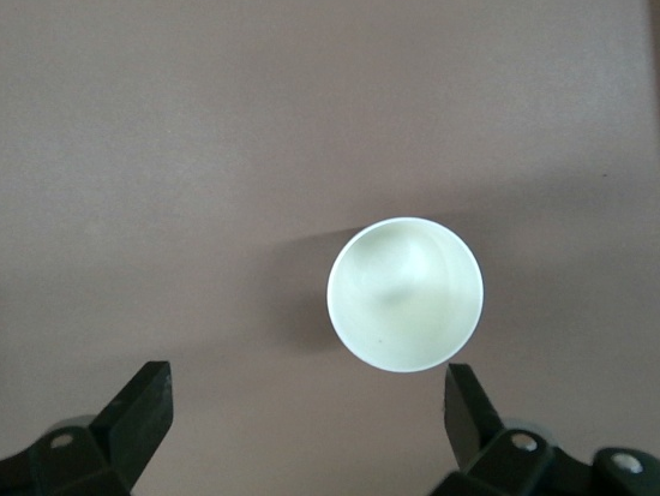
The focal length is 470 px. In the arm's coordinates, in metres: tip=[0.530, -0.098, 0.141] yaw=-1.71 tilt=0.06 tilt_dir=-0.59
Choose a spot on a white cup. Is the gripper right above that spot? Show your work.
White cup: at (403, 280)
Spot straight below the gripper: (316, 299)
Offset right in the image ≈ 0.059 m
Offset up in the image ≈ 0.011 m
Image right, in the arm's axes = (cos(yaw), sin(yaw)) = (cos(-1.71), sin(-1.71)) = (-0.139, -0.990)
Image up, in the arm's axes = (-sin(yaw), cos(yaw)) = (0.990, -0.139)
Move = offset right × image right + offset up × image up = 0.059 × (-0.139, -0.990) + 0.011 × (0.990, -0.139) = (0.003, -0.060) m
Target = tip + move = (0.530, -0.098) + (0.003, -0.060) = (0.533, -0.158) m
Length of the move = √(0.003² + (-0.060)²) = 0.060 m
Lined up (within 0.02 m)? 0.060 ≥ 0.02, so no
